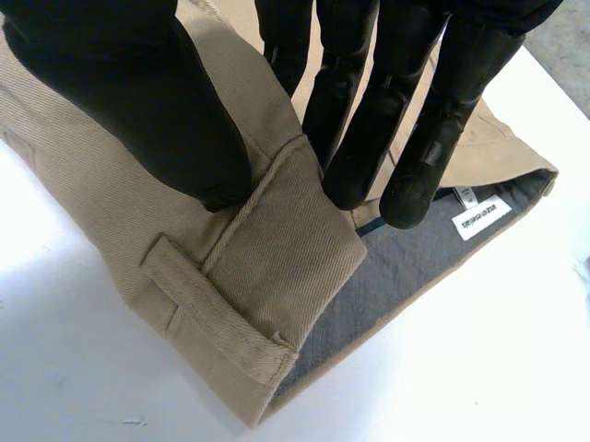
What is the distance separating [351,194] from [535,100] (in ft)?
1.565

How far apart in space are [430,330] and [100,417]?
15.5 centimetres

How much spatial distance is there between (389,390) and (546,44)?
0.645m

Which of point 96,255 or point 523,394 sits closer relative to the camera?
point 96,255

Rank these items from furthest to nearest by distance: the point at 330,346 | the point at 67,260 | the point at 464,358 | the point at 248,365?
the point at 464,358, the point at 330,346, the point at 67,260, the point at 248,365

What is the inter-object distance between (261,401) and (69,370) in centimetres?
6.2

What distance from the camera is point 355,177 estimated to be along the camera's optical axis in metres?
0.119

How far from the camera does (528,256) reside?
270mm

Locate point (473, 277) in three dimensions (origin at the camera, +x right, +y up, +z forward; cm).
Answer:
(11.5, -3.8, 22.9)

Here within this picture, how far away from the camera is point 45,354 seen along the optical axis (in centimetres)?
11.4

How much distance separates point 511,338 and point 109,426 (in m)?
0.218

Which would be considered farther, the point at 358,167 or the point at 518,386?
the point at 518,386

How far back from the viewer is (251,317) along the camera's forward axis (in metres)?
0.110

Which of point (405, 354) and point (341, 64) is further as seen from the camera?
point (405, 354)

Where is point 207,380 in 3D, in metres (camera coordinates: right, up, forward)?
(-0.028, -0.055, 0.121)

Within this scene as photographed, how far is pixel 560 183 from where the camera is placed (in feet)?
1.204

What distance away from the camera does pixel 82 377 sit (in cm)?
11.5

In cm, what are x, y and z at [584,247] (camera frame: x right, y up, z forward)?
(26.2, -2.6, 32.1)

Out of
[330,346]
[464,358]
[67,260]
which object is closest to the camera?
[67,260]

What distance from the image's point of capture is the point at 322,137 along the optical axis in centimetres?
13.8

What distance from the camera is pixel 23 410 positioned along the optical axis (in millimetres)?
105

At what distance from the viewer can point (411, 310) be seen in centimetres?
19.2

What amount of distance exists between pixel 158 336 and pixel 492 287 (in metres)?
0.205
